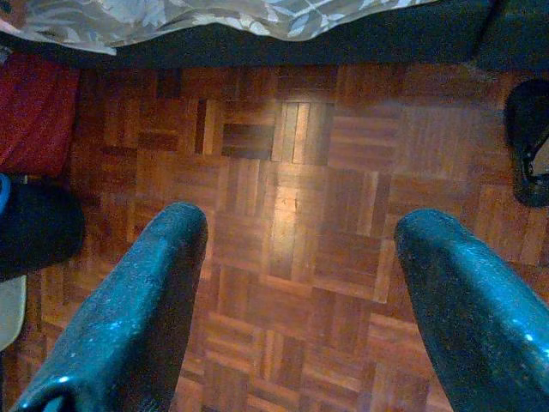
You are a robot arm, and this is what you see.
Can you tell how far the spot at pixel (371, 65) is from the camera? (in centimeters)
66.5 cm
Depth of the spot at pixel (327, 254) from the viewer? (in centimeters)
72.7 cm
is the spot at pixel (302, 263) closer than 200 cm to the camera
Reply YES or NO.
YES
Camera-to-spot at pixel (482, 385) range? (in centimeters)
6.2 cm
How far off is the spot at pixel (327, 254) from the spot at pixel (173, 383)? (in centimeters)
67.1 cm
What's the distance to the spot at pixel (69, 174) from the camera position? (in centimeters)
100.3 cm
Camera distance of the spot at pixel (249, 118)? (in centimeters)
76.3 cm
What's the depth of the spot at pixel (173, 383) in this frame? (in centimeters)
7.2 cm
